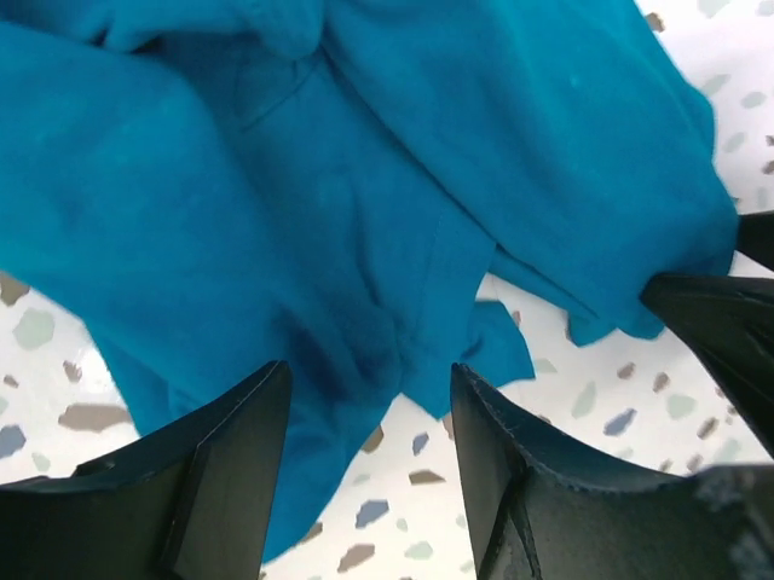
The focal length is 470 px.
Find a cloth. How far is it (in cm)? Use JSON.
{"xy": [334, 175], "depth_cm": 16.6}
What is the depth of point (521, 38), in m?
0.139
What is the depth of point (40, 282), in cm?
13.4
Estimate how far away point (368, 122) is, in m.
0.162
